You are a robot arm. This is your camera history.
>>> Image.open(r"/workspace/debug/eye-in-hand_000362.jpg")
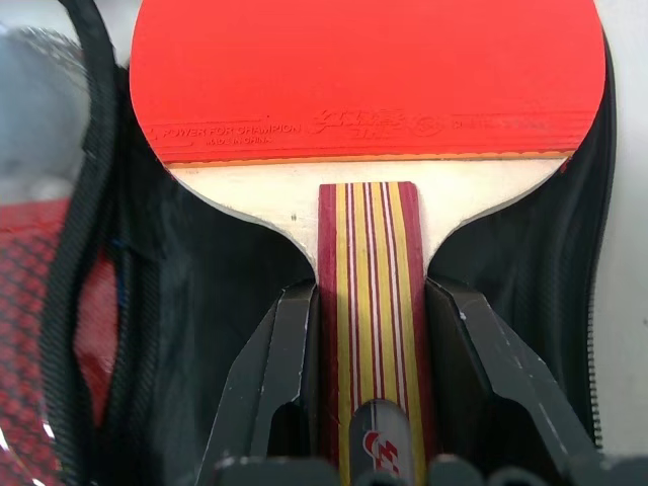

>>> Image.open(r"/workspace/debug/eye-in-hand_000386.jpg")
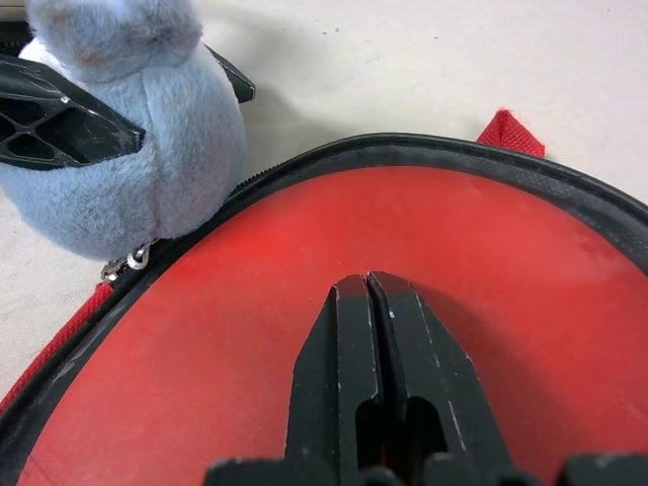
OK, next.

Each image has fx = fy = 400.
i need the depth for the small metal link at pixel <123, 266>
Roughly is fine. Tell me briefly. Close to 12 centimetres.
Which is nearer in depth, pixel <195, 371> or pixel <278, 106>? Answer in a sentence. Pretty sure it's pixel <195, 371>.
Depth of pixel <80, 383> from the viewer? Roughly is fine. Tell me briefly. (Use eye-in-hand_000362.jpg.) Around 11 centimetres.
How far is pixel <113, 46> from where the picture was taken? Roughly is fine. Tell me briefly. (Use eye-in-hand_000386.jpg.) Approximately 9 centimetres.
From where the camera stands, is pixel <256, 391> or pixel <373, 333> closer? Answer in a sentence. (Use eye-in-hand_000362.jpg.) Pixel <256, 391> is closer to the camera.
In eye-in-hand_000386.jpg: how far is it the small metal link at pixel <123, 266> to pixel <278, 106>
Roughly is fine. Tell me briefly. ~10 centimetres
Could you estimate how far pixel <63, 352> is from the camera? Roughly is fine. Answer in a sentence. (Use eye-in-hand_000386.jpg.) The camera is 11 centimetres from pixel <63, 352>.
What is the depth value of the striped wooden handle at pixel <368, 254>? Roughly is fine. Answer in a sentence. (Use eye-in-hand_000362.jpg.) The camera is 9 centimetres from the striped wooden handle at pixel <368, 254>.
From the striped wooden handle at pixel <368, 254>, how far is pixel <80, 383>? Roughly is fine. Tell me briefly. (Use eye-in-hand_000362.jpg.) 9 centimetres
